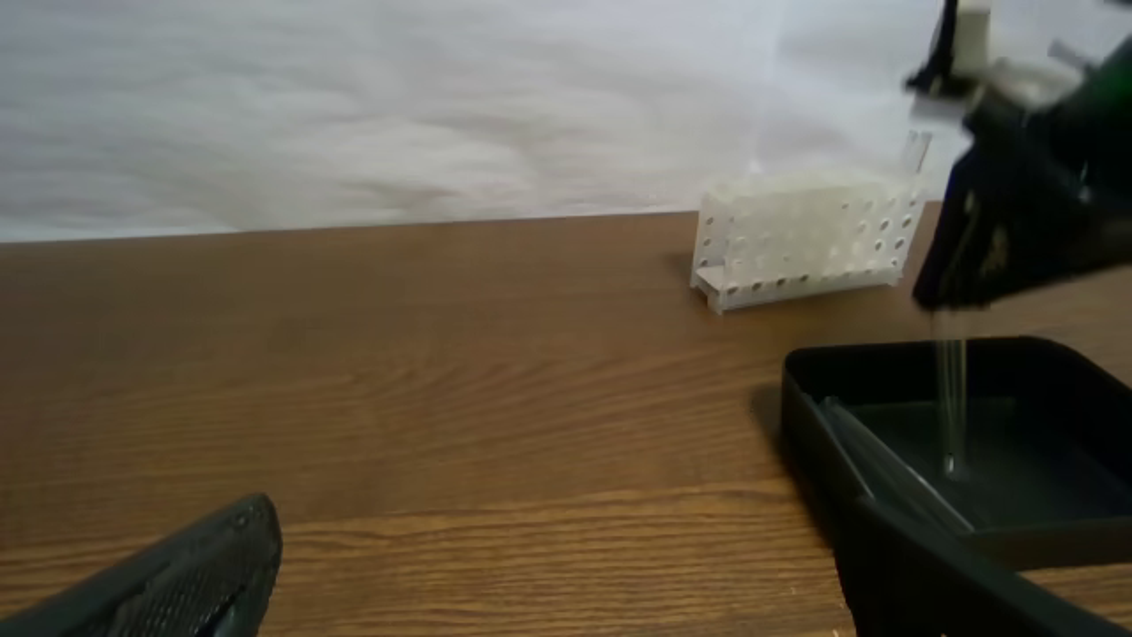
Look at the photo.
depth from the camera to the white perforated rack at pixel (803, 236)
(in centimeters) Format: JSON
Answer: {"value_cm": 44.2}
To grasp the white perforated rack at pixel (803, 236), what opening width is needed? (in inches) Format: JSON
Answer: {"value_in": 3.9}
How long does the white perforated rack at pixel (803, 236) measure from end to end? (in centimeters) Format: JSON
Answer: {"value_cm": 18.2}
